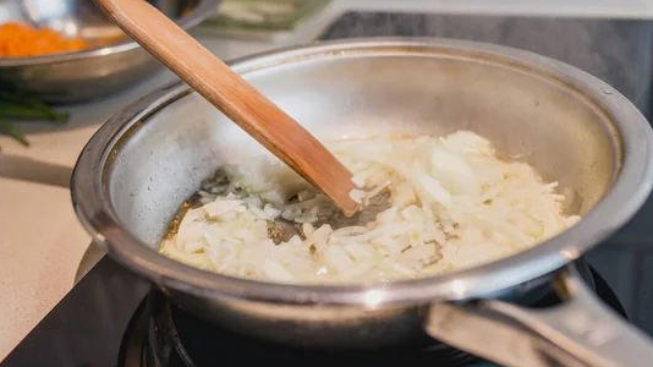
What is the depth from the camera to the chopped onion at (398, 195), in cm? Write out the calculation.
Opposite edges: (159, 250), (580, 219)
Real size across the line of sight ≈ 33.6 cm
Apparent size = √((580 - 159)² + (250 - 219)²) = 422 px
Focal length ≈ 760 px
Depth = focal length · real size / apparent size = 760 · 33.6 / 422 = 60.5 cm
